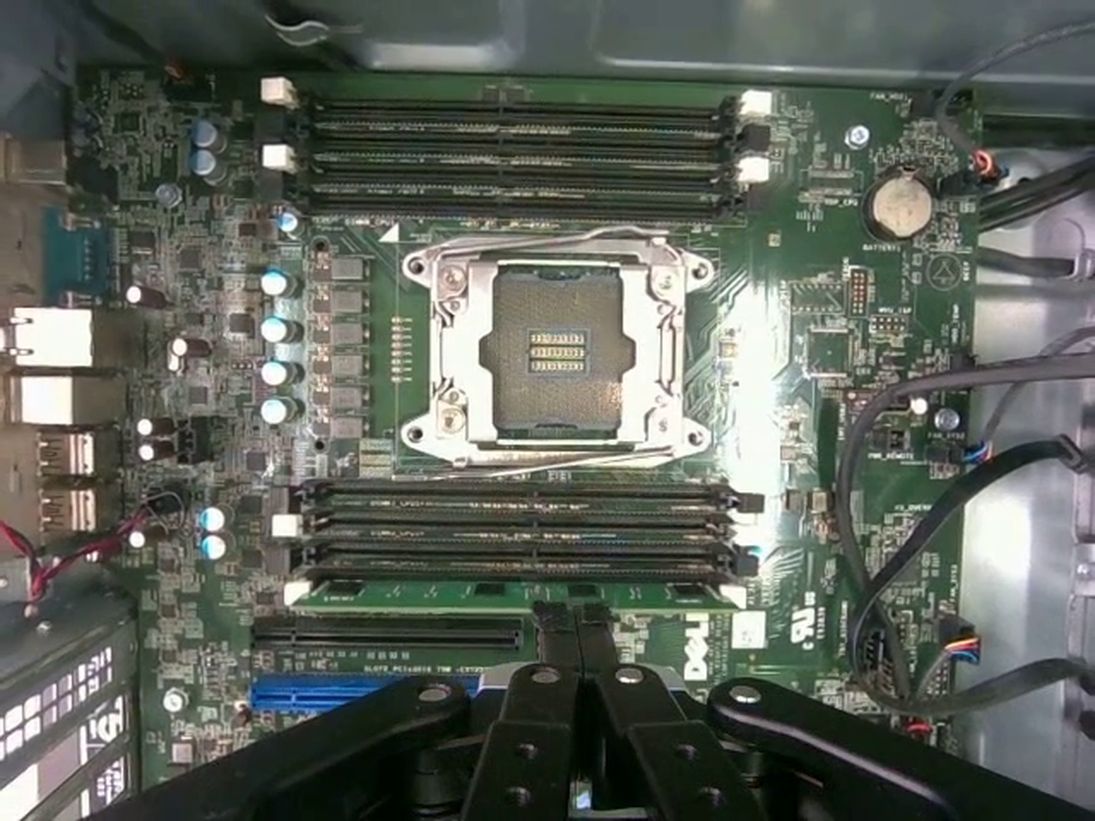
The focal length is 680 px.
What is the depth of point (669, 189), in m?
0.222
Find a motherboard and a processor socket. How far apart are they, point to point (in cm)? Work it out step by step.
Motherboard: at (491, 354), depth ≈ 22.3 cm
Processor socket: at (556, 332), depth ≈ 22.4 cm
Gap across the image ≈ 2.3 cm
Depth gap = 22.4 - 22.3 = 0.1 cm
Straight-line distance = √(gap across the image² + depth gap²) = √(2.3² + 0.1²) = 2.3 cm
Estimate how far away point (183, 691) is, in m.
0.231
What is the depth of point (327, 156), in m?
0.219
